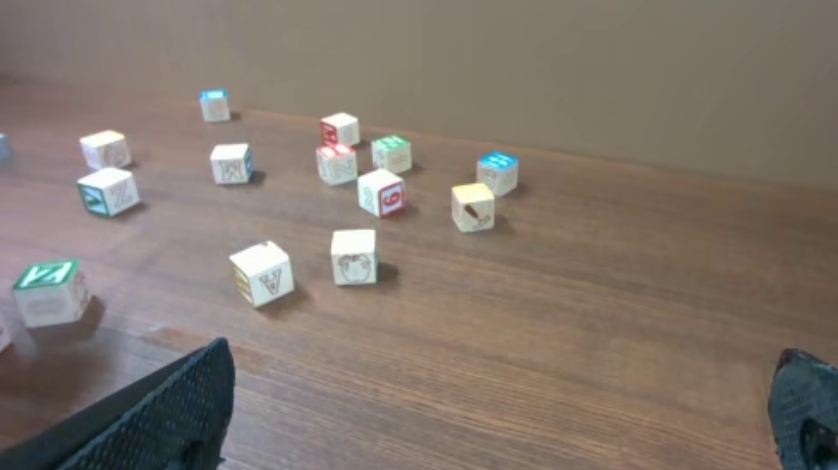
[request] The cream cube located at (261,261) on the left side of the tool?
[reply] Yes
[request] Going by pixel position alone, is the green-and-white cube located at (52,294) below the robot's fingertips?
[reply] No.
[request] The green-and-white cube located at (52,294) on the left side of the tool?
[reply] Yes
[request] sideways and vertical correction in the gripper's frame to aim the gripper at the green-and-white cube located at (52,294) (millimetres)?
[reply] It's 289 millimetres left and 147 millimetres down.
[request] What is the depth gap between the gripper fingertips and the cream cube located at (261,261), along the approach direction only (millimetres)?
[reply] Close to 249 millimetres.
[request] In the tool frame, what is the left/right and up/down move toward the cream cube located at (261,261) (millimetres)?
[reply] You'd move 168 millimetres left and 144 millimetres down.
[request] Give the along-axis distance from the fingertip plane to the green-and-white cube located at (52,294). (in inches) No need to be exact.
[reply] Around 8 inches forward.
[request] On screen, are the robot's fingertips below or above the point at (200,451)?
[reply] In the photo, the robot's fingertips are above the point at (200,451).
